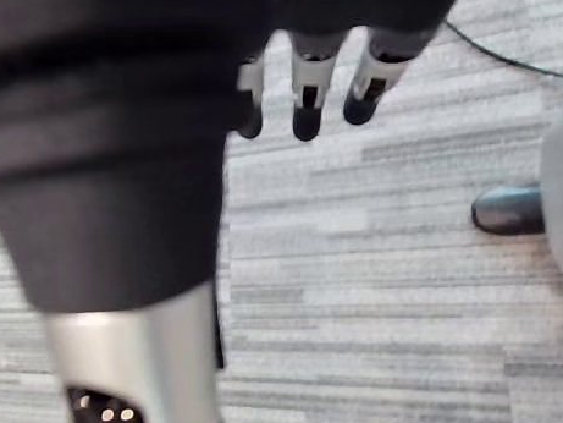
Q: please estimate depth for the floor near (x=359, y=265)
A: 56.6cm
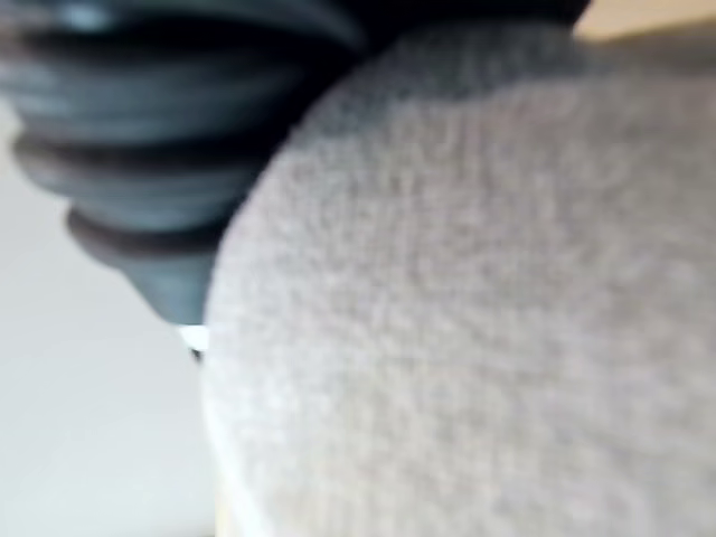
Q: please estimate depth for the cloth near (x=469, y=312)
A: 4.6cm
